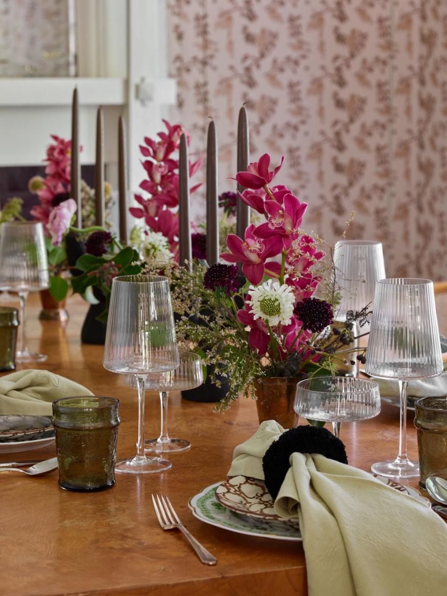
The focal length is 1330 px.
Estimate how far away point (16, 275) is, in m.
2.19
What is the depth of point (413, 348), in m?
1.55
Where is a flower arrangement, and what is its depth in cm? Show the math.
Pixel: (264, 296)
Endpoints: (252, 395), (268, 155)
Apparent size = √((268 - 252)² + (395 - 155)²) = 241 px
True size ≈ 30.2 cm
Depth = focal length × true size / apparent size = 1330 × 30.2 / 241 = 166.7 cm
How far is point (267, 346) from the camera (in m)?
1.68
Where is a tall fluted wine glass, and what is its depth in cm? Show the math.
Pixel: (140, 348)
Endpoints: (140, 274), (142, 473)
Apparent size = √((142 - 140)² + (473 - 274)²) = 199 px
True size ≈ 23.3 cm
Depth = focal length × true size / apparent size = 1330 × 23.3 / 199 = 155.7 cm
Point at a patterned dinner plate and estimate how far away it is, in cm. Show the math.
Pixel: (263, 502)
Endpoints: (217, 499), (424, 497)
Apparent size = √((424 - 217)² + (499 - 497)²) = 207 px
True size ≈ 22.4 cm
Depth = focal length × true size / apparent size = 1330 × 22.4 / 207 = 143.9 cm
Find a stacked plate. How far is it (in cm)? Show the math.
Pixel: (255, 507)
Endpoints: (191, 509), (429, 504)
Apparent size = √((429 - 191)² + (509 - 504)²) = 238 px
True size ≈ 25.4 cm
Depth = focal length × true size / apparent size = 1330 × 25.4 / 238 = 141.9 cm
